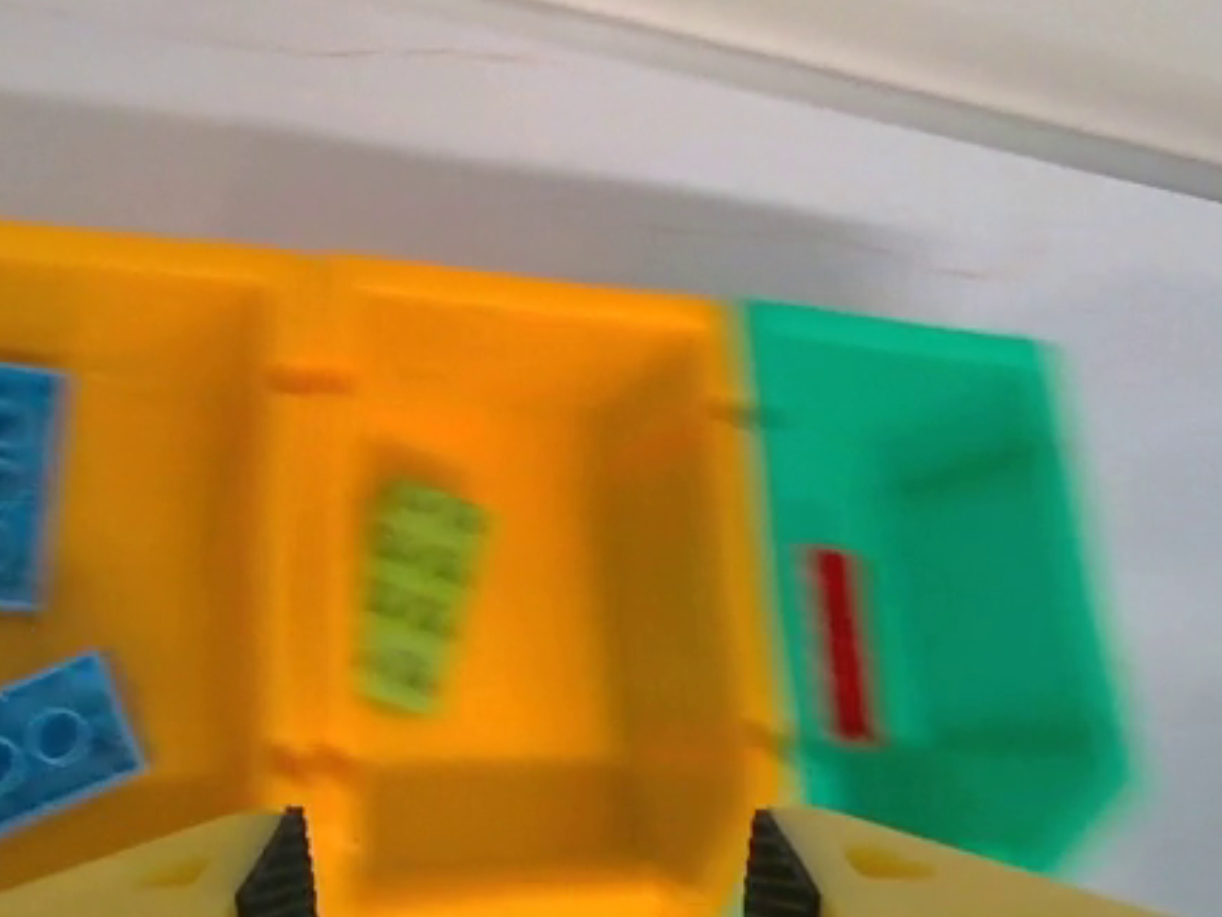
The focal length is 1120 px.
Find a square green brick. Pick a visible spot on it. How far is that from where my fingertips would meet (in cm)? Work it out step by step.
Where the fingertips would meet: at (526, 865), depth ≈ 9.4 cm
Square green brick: at (428, 530), depth ≈ 32.6 cm
Ahead = object depth - fingertip depth = 32.6 - 9.4 = 23.2 cm
Right of the fingertips ≈ -2.5 cm
Down from the fingertips ≈ -1.2 cm
Distance = √(ahead² + right² + down²) = √(23.2² + (-2.5)² + (-1.2)²) = 23.4 cm
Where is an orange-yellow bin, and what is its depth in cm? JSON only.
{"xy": [553, 819], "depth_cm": 33.4}
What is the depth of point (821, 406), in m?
0.371
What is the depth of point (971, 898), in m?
0.072
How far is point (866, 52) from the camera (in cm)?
47.6
